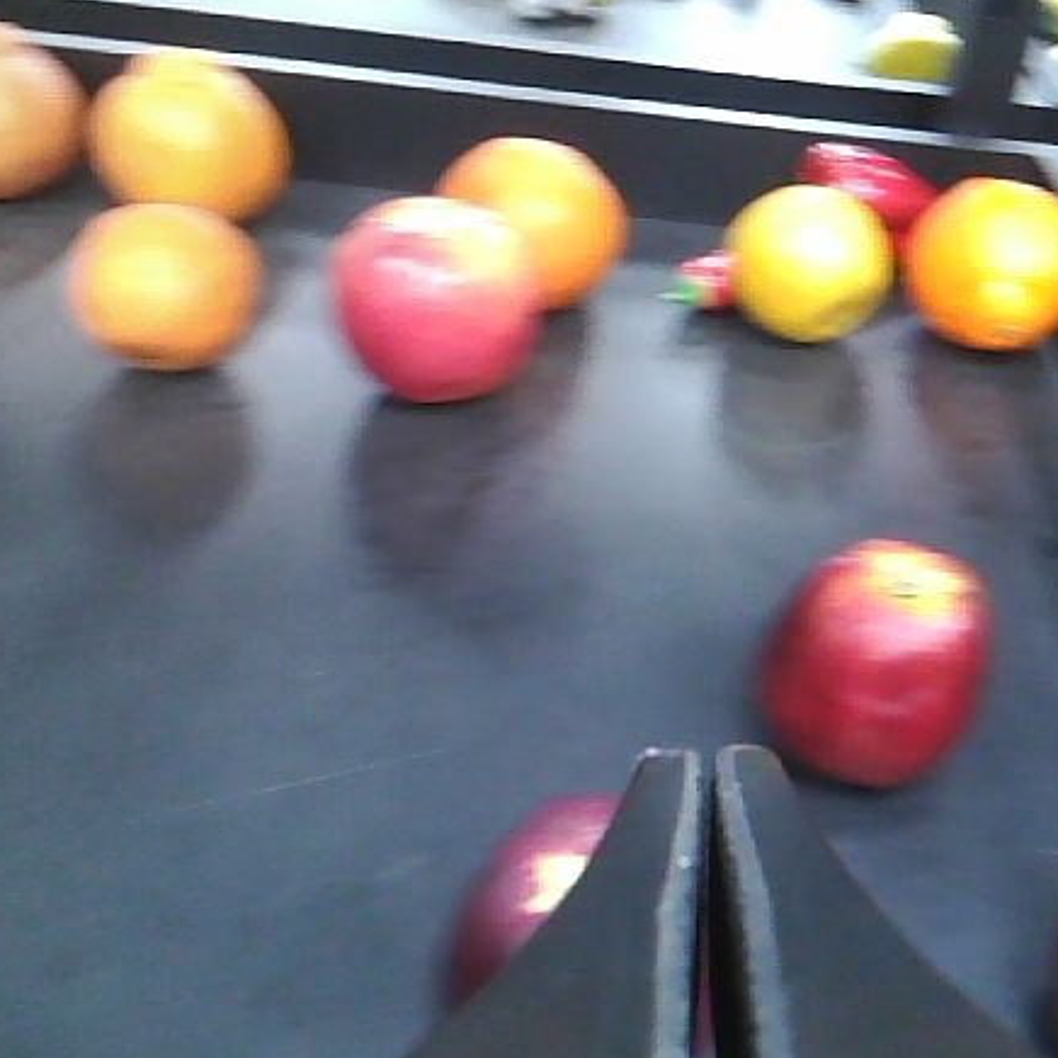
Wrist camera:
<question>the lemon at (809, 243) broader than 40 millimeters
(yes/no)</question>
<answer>yes</answer>
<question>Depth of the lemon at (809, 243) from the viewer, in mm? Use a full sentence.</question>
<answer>By my estimate, the lemon at (809, 243) is 641 millimeters from the camera.</answer>
